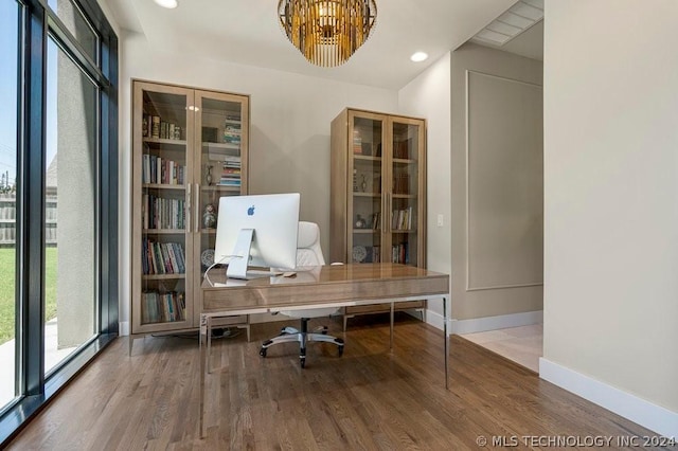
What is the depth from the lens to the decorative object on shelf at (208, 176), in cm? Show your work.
Edge pixels: (208, 165), (208, 186)
Physical span across the line of sight ≈ 18.1 cm
Apparent span = 186 − 165 = 21 px
Focal length ≈ 320 px
Distance from the camera = focal length × physical span ÷ apparent span = 320 × 18.1 ÷ 21 = 275.8 cm
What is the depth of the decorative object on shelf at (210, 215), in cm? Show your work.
Edge pixels: (209, 203), (209, 228)
Physical span across the line of sight ≈ 21.6 cm
Apparent span = 228 − 203 = 25 px
Distance from the camera = focal length × physical span ÷ apparent span = 320 × 21.6 ÷ 25 = 276.5 cm
